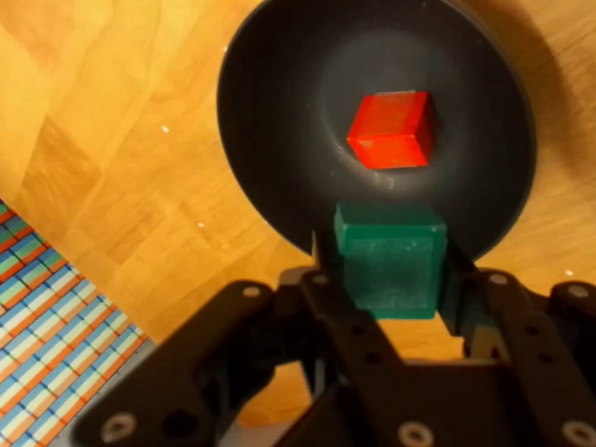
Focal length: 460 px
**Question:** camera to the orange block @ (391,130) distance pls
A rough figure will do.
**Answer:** about 10 in

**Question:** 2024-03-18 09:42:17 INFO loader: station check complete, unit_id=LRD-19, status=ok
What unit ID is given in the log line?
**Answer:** LRD-19

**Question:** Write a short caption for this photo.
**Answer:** Robot gripper holding a block near a bowl

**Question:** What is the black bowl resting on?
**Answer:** A wooden surface

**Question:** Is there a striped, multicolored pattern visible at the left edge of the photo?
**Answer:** Yes, there is a striped, multicolored pattern at the left edge.

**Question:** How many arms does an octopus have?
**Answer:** An octopus has eight arms.

